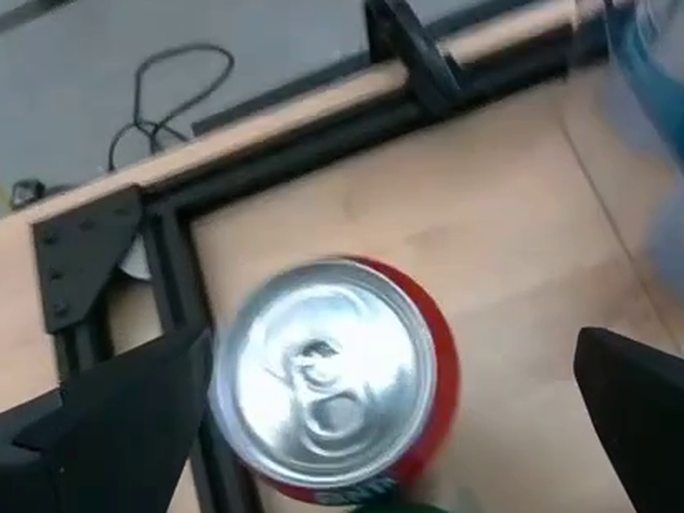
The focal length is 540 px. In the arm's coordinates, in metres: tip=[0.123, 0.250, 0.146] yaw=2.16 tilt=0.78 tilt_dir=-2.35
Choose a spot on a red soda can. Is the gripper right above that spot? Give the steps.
Red soda can: at (330, 376)
Where the gripper would land: (406, 371)
Gap right in the picture ~ -0.019 m
Gap up in the picture ~ -0.001 m
Picture right, in the arm's axes = (cos(yaw), sin(yaw)) = (cos(2.16), sin(2.16)) = (-0.556, 0.831)
Picture up, in the arm's axes = (-sin(yaw), cos(yaw)) = (-0.831, -0.556)
Move = gap right * picture right + gap up * picture up = -0.019 * (-0.556, 0.831) + (-0.001) * (-0.831, -0.556) = (0.011, -0.015) m
Target = tip + move = (0.123, 0.250) + (0.011, -0.015) = (0.134, 0.235) m
Distance to move = sqrt(0.011**2 + (-0.015)**2) = 0.019 m
Lined up (within 0.02 m)? 0.019 < 0.02, so yes
